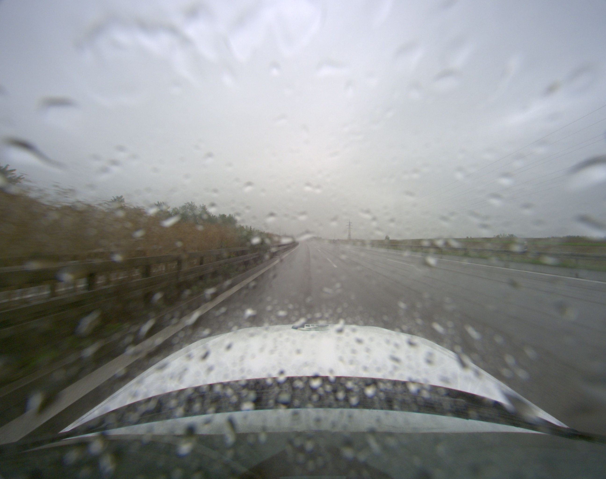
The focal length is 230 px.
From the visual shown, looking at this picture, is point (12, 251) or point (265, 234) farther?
point (265, 234)

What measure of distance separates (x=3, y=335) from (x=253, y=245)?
441 inches

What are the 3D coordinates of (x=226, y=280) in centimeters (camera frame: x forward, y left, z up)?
(795, 283, -147)

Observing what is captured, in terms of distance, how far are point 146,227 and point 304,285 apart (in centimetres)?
492

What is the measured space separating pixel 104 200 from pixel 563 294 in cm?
1161

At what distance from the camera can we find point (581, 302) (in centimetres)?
510

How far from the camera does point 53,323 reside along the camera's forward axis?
113 inches

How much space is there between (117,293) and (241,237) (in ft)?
30.6

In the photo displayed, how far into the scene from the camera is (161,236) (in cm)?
587

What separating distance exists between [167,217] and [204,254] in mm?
1596

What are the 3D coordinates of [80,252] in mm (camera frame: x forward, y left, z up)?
(4821, 4819, -296)

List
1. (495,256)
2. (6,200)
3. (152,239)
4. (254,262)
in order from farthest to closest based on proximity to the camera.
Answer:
(495,256) → (254,262) → (152,239) → (6,200)

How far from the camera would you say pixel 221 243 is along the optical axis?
33.9ft

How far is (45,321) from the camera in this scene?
2807 mm

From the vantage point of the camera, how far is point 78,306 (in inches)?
131

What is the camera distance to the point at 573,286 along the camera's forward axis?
23.0ft

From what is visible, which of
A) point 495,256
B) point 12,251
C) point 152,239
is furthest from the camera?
point 495,256

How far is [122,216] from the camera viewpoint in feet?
17.4

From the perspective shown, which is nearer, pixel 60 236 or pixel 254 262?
pixel 60 236

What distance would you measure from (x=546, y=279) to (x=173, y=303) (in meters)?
12.0

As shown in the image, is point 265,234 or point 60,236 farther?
point 265,234

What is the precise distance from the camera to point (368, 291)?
22.0 ft

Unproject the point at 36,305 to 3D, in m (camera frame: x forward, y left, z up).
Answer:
(2.77, 3.31, -0.81)
